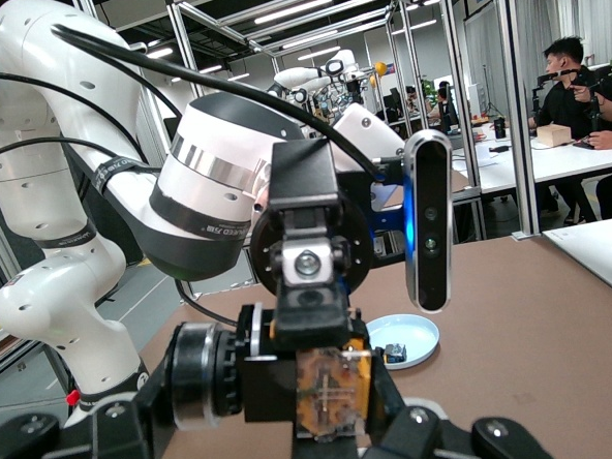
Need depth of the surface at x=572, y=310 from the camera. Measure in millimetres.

823 mm.

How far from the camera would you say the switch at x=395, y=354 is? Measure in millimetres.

828 mm.

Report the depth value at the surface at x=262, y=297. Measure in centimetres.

131.0 cm.

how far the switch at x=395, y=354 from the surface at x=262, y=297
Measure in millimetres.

584 mm.

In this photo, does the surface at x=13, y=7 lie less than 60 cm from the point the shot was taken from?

Yes.

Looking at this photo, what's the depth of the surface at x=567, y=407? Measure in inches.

23.9 in.

